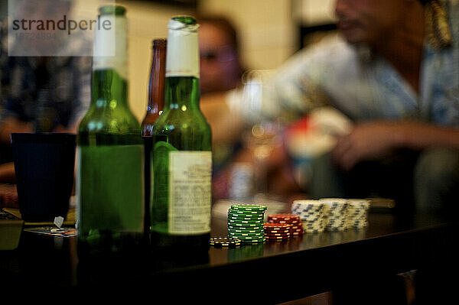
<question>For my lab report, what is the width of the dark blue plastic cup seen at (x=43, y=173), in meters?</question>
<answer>0.07 meters.</answer>
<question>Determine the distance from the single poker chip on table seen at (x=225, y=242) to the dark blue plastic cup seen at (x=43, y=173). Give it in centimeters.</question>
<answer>24 centimeters.</answer>
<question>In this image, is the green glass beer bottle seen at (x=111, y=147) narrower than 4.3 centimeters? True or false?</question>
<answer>False.</answer>
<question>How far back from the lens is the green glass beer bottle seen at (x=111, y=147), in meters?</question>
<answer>0.86 meters.</answer>
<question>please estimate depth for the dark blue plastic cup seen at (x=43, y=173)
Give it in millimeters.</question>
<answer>1020 millimeters.</answer>
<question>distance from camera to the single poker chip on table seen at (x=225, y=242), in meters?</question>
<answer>0.95 meters.</answer>
